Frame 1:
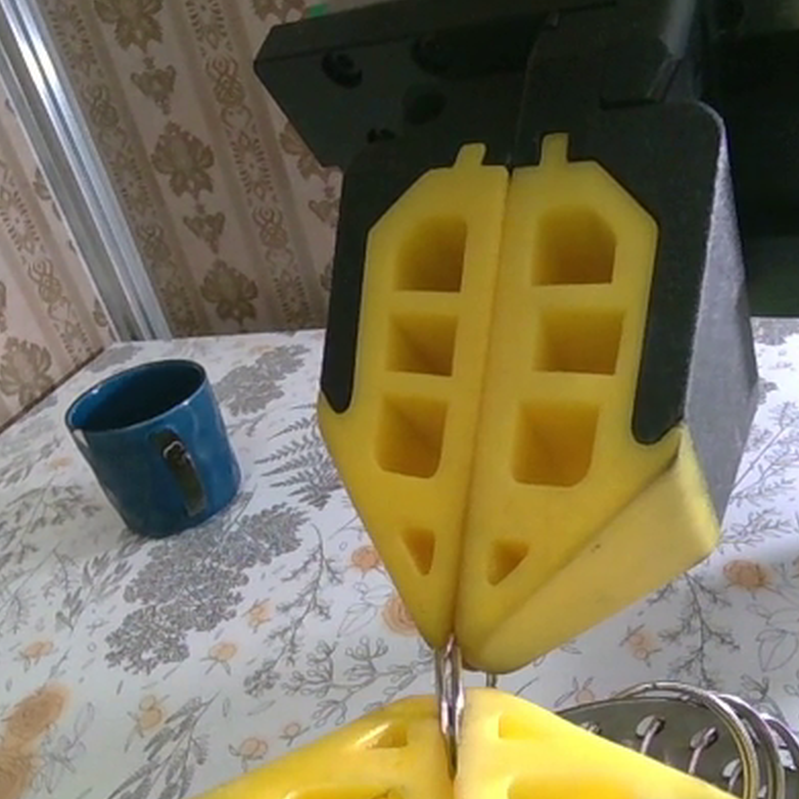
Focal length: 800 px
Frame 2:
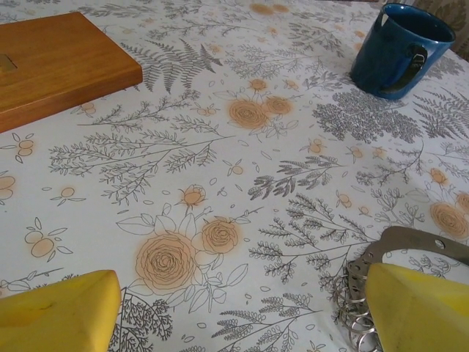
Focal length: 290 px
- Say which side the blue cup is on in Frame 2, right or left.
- Right
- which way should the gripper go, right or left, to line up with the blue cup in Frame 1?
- Left
